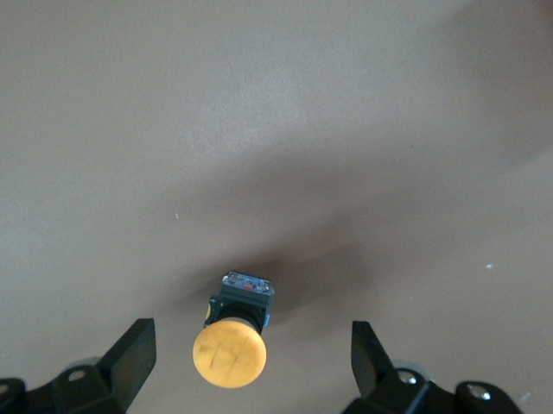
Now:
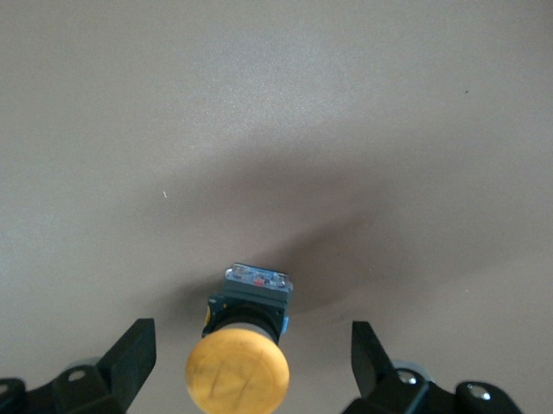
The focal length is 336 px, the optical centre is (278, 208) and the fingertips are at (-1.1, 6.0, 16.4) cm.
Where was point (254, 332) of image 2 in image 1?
[242, 324]
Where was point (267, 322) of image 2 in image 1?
[253, 317]
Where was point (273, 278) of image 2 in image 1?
[259, 284]
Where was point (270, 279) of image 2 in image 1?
[256, 285]
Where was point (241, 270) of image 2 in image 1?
[235, 277]
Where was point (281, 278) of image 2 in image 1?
[265, 284]
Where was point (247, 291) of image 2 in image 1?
[239, 293]
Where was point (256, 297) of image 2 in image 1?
[245, 299]
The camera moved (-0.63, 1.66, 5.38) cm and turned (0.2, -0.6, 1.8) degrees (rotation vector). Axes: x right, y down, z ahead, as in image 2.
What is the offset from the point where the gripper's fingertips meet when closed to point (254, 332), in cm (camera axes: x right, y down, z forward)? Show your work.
Match in image 1: (242, 324)
Lens distortion: small
Without the rotation = (242, 324) rotated by (-0.2, 0.6, -1.8) degrees = (249, 326)
Disparity in y = 326 - 332 = -6 px, too small to triangulate
Depth ~ 12.3 cm
Right of the camera = (x - centre x) * depth / focal length = (254 - 278) * 12.3 / 336 = -0.9 cm
Down from the camera = (y - centre y) * depth / focal length = (332 - 208) * 12.3 / 336 = 4.5 cm
From the fingertips = (right, down, depth) - fingertips = (-0.9, 4.5, 12.3) - (-1.1, 6.0, 16.4) = (0.2, -1.5, -4.1) cm
If I closed now, would that point be between the fingertips? no
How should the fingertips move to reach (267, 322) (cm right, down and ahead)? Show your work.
Match in image 1: (253, 317)
Lens distortion: small
Without the rotation = (253, 317) rotated by (-0.2, 0.6, -1.8) degrees = (260, 319)
Disparity in x = 260 - 267 = -7 px, too small to triangulate
Depth ~ 14.5 cm
Right of the camera = (x - centre x) * depth / focal length = (267 - 278) * 14.5 / 336 = -0.5 cm
Down from the camera = (y - centre y) * depth / focal length = (322 - 208) * 14.5 / 336 = 4.9 cm
From the fingertips = (right, down, depth) - fingertips = (-0.5, 4.9, 14.5) - (-1.1, 6.0, 16.4) = (0.6, -1.1, -1.9) cm
If I closed now, would that point be between the fingertips? maybe
